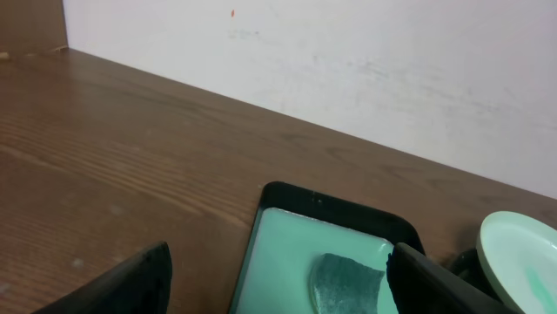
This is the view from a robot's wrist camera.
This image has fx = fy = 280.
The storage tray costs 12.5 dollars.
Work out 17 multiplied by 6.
102
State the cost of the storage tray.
12.5 dollars
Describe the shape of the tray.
The tray looks rectangular with rounded corners.
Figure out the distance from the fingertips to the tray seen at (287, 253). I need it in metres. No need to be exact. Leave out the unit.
0.21
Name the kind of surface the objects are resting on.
They are on a brown surface with a wood-grain look.
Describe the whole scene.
A black-rimmed tray with a pale green inside sits on a brown wood-grain surface, with a dark grey object in it. To its right is a pale, rounded object that is partly out of view. A plain white wall is behind, and two dark gripper fingers reach in from the bottom.
